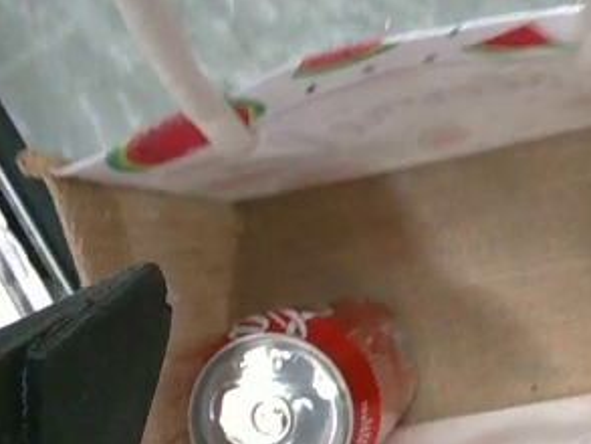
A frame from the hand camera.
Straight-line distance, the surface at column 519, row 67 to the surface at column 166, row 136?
about 11.1 cm
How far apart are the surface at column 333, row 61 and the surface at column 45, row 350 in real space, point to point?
about 13.4 cm
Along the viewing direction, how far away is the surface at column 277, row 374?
about 25.8 cm
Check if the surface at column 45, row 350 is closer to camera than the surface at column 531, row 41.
yes
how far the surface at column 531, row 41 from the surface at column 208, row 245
about 15.7 cm
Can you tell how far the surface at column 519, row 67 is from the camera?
about 24.7 cm
